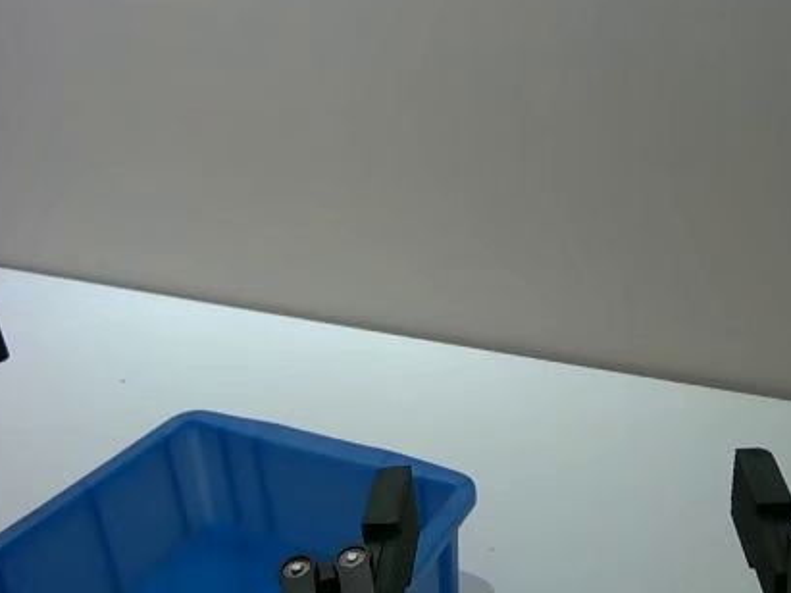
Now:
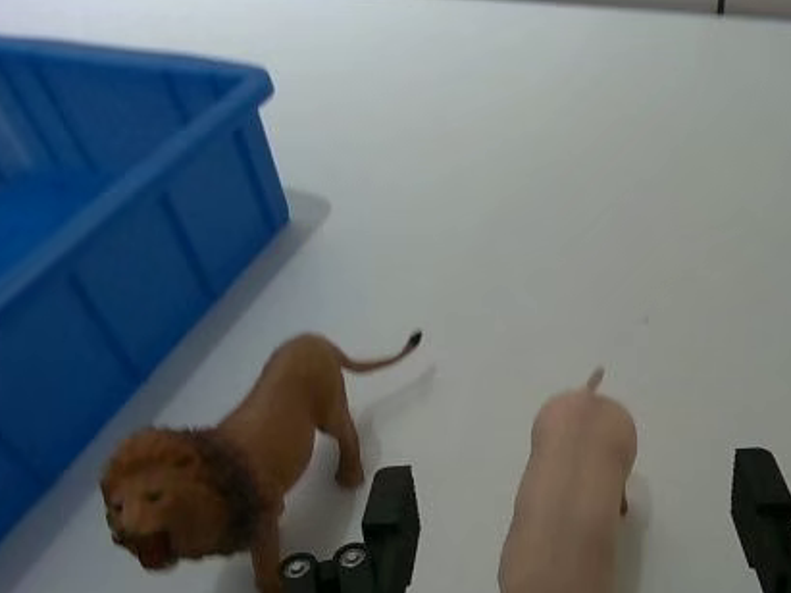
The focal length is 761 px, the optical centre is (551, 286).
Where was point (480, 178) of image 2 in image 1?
[628, 570]
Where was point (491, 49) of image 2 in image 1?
[614, 425]
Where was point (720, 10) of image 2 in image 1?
out of view
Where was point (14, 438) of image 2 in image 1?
out of view
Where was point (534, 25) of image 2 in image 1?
[648, 403]
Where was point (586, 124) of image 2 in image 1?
[715, 516]
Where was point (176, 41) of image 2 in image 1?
[327, 390]
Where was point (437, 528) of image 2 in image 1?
out of view
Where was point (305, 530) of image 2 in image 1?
out of view
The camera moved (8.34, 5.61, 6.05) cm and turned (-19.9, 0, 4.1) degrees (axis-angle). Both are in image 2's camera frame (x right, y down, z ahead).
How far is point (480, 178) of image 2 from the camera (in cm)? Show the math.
Same point in image 1: (628, 570)
Lens distortion: small
Corrected for the turn = (628, 570) rotated by (19.9, 0, -4.1) degrees = (633, 288)
Parallax in x = 633 - 480 = 153 px
Pixels from centre = 633 - 551 = 82 px
Depth = (focal length * move right - pixels from centre * move ahead) / parallax = (761 * 8.34 - 82 * 6.05) / 153 = (6346.74 - 496.1) / 153 = 5850.64 / 153 = 38.2 cm
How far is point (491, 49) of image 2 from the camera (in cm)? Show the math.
Same point in image 1: (614, 425)
Lens distortion: small
Corrected for the turn = (614, 425) rotated by (19.9, 0, -4.1) degrees = (614, 153)
Parallax in x = 614 - 491 = 123 px
Pixels from centre = 614 - 551 = 63 px
Depth = (focal length * move right - pixels from centre * move ahead) / parallax = (761 * 8.34 - 63 * 6.05) / 123 = (6346.74 - 381.15) / 123 = 5965.59 / 123 = 48.5 cm
